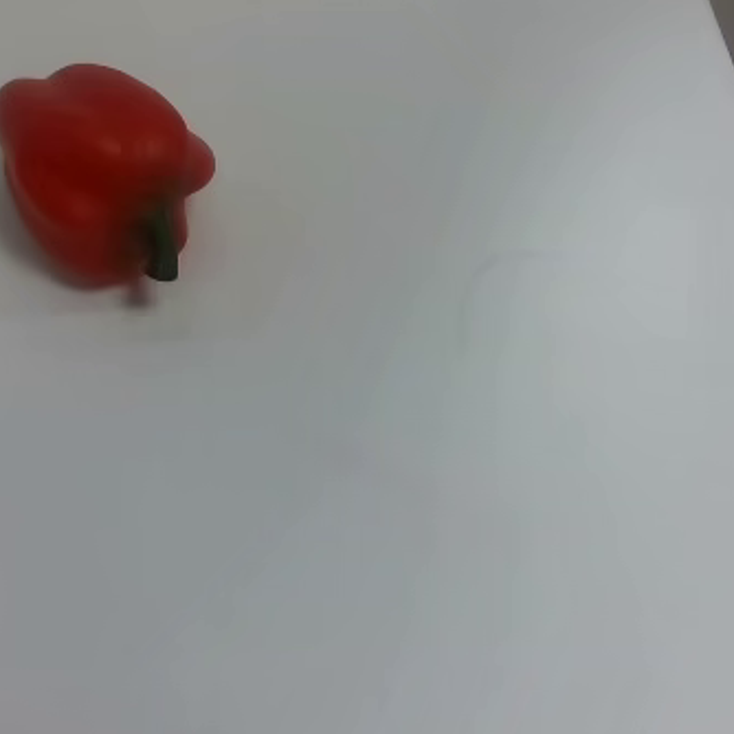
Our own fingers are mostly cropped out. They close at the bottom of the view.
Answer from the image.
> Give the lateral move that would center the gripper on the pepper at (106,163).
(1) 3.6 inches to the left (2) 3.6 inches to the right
(1)
